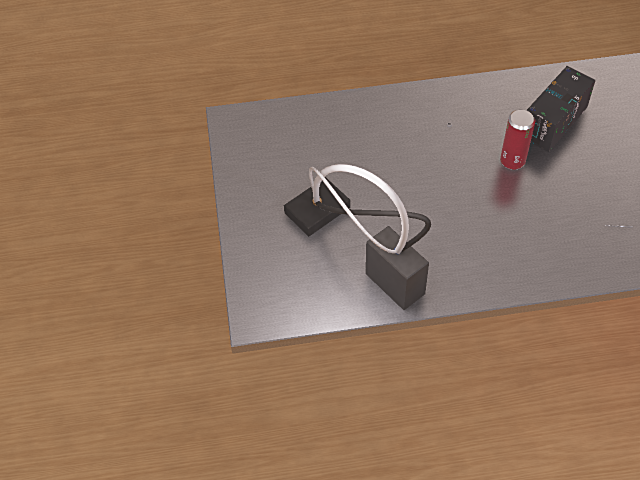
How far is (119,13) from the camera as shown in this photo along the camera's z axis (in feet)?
10.751

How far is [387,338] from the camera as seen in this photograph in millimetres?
2537

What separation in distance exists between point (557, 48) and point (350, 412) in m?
1.457

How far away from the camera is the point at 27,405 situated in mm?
2453

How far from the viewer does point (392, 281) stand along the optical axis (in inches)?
69.86

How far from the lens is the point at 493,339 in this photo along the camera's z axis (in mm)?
2528

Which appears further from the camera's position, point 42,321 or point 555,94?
point 42,321

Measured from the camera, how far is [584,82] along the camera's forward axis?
2.015 m

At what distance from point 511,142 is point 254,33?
1496 mm

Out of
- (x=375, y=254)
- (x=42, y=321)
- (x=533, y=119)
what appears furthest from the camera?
(x=42, y=321)

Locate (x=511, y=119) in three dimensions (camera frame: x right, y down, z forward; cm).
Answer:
(38.0, -23.9, 189.9)

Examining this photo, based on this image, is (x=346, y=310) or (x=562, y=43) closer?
(x=346, y=310)

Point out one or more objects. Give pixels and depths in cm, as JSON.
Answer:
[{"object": "can", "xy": [517, 139], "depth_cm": 191.4}]

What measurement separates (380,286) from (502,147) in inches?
16.17

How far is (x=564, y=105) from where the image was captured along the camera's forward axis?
198.0cm

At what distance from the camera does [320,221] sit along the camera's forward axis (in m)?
1.902

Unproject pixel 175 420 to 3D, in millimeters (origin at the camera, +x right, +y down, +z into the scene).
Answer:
(-365, 457, 2419)

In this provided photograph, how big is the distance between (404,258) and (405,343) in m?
0.825
